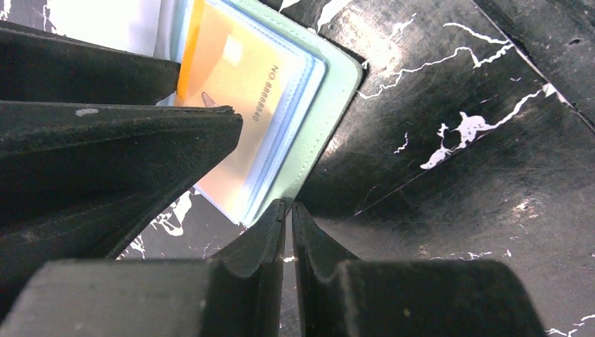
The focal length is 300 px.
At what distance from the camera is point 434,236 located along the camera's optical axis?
0.123 m

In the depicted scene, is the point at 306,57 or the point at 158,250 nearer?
the point at 306,57

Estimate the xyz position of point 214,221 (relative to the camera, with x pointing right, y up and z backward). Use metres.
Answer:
(-0.048, -0.031, -0.189)

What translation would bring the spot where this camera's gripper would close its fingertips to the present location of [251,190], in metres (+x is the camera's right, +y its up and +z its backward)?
(-0.018, 0.008, -0.003)

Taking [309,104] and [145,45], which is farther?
[145,45]

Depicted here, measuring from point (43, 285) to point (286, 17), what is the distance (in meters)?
0.114

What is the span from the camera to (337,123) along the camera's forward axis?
124 mm

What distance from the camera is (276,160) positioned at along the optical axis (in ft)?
0.457

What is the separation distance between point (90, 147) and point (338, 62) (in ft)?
0.276

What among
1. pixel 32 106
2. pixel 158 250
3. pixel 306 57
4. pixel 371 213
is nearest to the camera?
pixel 32 106

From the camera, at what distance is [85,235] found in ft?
0.274

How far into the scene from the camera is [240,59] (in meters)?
0.124

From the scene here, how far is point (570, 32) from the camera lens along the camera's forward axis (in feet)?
0.293

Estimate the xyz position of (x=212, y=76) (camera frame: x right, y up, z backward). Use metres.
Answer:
(-0.035, 0.042, -0.134)

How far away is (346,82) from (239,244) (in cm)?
7.0

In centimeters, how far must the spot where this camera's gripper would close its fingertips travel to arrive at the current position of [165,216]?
10.9

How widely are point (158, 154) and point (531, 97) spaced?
113mm

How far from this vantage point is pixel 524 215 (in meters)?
0.104

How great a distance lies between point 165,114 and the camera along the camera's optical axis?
87 millimetres

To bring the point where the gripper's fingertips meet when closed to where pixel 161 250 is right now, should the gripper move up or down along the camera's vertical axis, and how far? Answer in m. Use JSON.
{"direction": "down", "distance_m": 0.044}

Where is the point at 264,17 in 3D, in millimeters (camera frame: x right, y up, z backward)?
(-11, 60, -118)

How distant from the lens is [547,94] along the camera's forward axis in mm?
89

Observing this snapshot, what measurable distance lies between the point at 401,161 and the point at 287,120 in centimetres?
4.9

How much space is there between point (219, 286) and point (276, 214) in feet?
0.275

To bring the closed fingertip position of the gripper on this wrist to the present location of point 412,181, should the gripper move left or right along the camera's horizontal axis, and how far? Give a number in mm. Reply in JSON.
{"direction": "right", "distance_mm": 50}

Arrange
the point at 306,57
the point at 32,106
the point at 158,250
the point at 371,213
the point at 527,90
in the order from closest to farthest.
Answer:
the point at 32,106, the point at 527,90, the point at 306,57, the point at 371,213, the point at 158,250

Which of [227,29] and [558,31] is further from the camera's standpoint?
[227,29]
